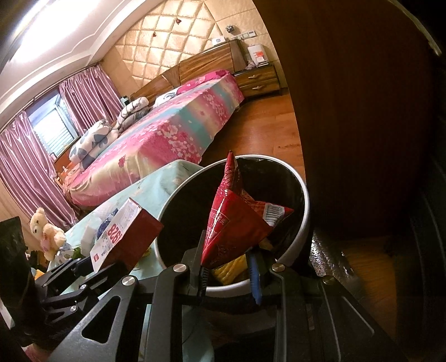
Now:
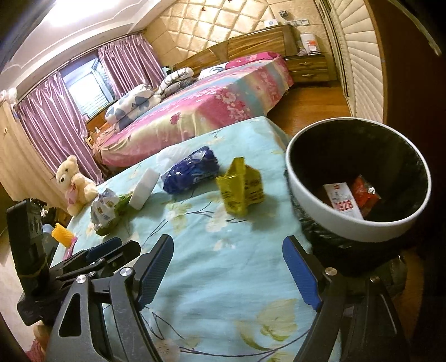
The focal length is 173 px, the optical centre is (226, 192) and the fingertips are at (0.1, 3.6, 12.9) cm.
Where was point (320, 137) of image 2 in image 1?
[205, 184]
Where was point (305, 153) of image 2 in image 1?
[184, 207]
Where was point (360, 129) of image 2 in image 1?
[248, 166]
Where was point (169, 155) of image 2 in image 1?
[99, 214]
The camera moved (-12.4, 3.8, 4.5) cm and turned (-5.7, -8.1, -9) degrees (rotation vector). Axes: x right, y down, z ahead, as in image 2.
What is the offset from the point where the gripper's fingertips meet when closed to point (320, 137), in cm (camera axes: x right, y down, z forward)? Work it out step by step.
In image 1: (205, 184)
Lens distortion: too large to triangulate
Estimated depth ≈ 20.0 cm
Right of the camera ≈ 12.7 cm
Down from the camera ≈ -7.5 cm
Offset = (right, down, depth) - fingertips = (12.7, -7.5, 20.0) - (0.1, 3.6, 12.9) = (12.6, -11.1, 7.1) cm
Would closing now pinch that exact spot? no
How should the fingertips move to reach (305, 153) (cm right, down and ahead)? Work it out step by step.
In image 1: (184, 207)
Lens distortion: too large to triangulate
Estimated depth ≈ 19.9 cm
Right of the camera ≈ 10.0 cm
Down from the camera ≈ -4.9 cm
Offset = (right, down, depth) - fingertips = (10.0, -4.9, 19.9) - (0.1, 3.6, 12.9) = (9.9, -8.5, 7.0) cm
Would closing now pinch that exact spot? no
